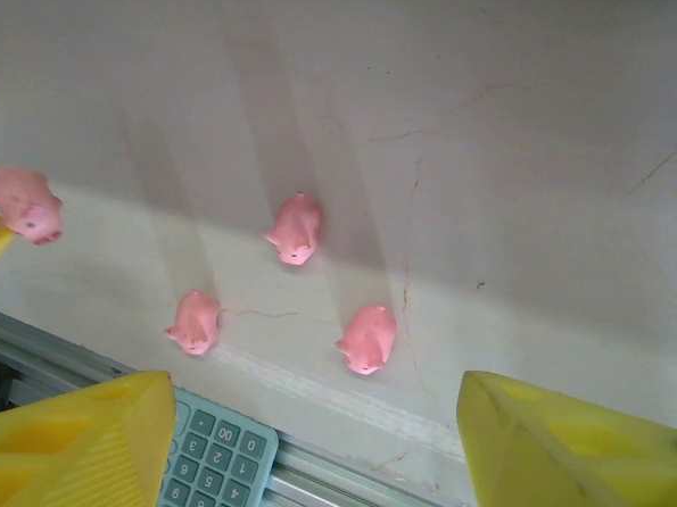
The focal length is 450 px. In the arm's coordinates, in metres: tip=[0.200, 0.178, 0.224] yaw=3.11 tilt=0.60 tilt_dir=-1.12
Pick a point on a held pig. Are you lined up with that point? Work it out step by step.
Held pig: pixel (27, 204)
Where the gripper would land if lowered straight down: (412, 301)
Error right in the image ≈ -0.200 m
Error up in the image ≈ 0.059 m
Image right, in the arm's axes = (cos(yaw), sin(yaw)) = (cos(3.11), sin(3.11)) = (-1.000, 0.032)
Image up, in the arm's axes = (-sin(yaw), cos(yaw)) = (-0.032, -1.000)
Move = error right × image right + error up × image up = -0.200 × (-1.000, 0.032) + 0.059 × (-0.032, -1.000) = (0.198, -0.065) m
Target = tip + move = (0.200, 0.178) + (0.198, -0.065) = (0.398, 0.113) m
Length of the move = √(0.198² + (-0.065)²) = 0.208 m
Lined up (within 0.02 m)? 0.208 ≥ 0.02, so no
